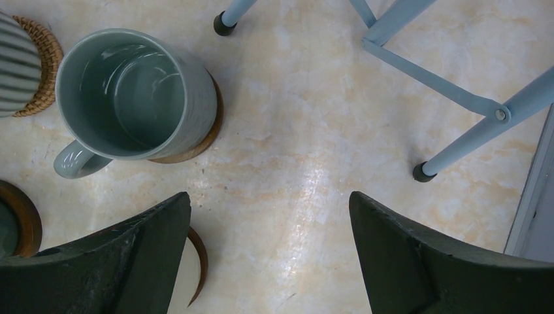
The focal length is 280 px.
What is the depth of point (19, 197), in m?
0.283
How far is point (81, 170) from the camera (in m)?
0.216
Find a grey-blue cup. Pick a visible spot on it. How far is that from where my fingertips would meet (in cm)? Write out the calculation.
Where the fingertips would meet: at (269, 198), depth ≈ 14.9 cm
Grey-blue cup: at (135, 89), depth ≈ 26.8 cm
Forward = object depth - fingertip depth = 26.8 - 14.9 = 11.9 cm
Right of the fingertips ≈ -13.1 cm
Down from the fingertips ≈ -8.6 cm
Distance = sqrt(forward^2 + right^2 + down^2) = sqrt(11.9^2 + (-13.1)^2 + (-8.6)^2) = 19.7 cm
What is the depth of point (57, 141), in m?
0.287
